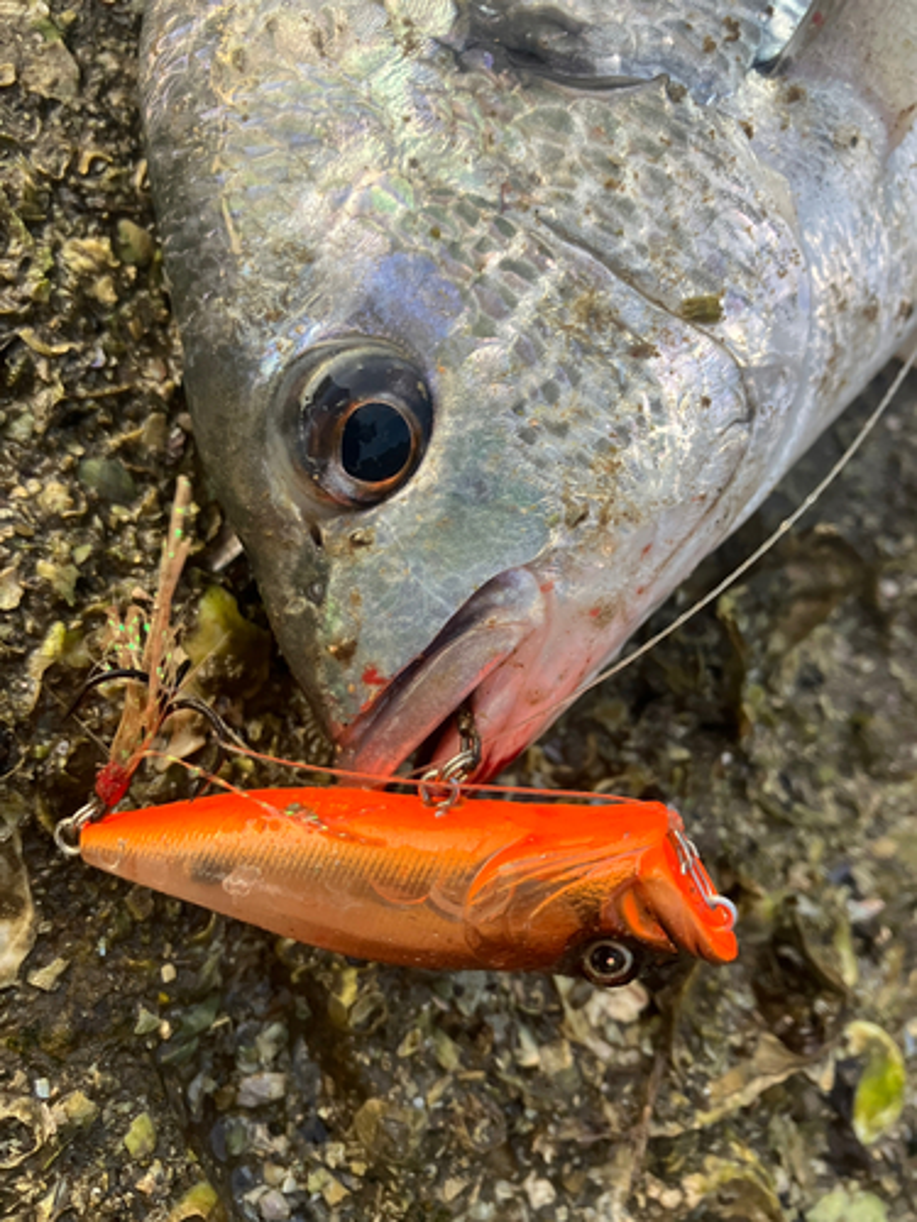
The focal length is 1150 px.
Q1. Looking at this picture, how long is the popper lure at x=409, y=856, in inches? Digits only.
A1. 2.6

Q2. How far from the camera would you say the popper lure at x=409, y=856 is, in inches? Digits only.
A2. 4.6

